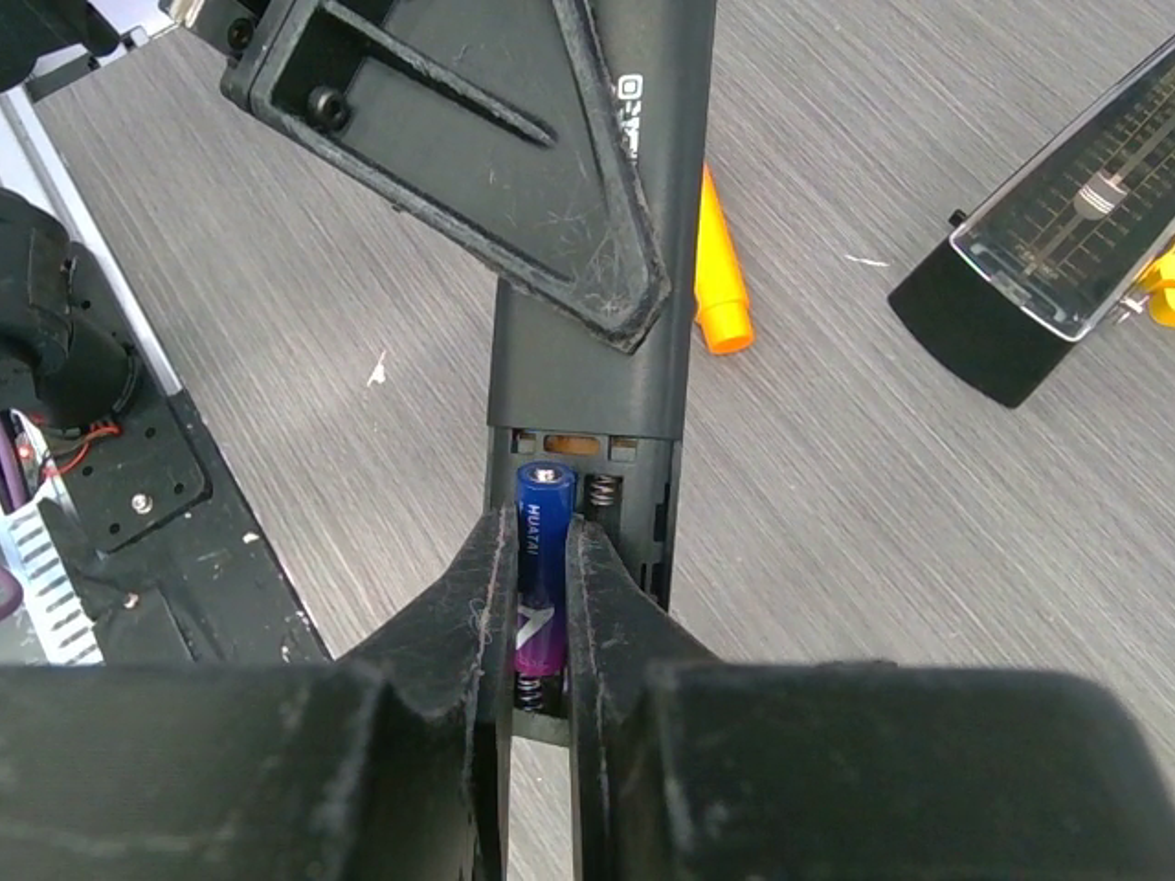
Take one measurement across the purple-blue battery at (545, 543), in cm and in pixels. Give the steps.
Real size ≈ 3.7 cm
Endpoints: (544, 676), (546, 463)
Size in the image = √((546 - 544)² + (676 - 463)²) = 213 px
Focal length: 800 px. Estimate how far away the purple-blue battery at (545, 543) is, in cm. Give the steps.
Distance from the camera = focal length × real size / size in the image = 800 × 3.7 / 213 = 13.9 cm
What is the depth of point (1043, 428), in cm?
42.6
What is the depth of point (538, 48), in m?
0.140
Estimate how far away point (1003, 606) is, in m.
0.398
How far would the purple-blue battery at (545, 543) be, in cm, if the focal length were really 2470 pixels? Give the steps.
Distance from the camera = focal length × real size / size in the image = 2470 × 3.7 / 213 = 42.9 cm
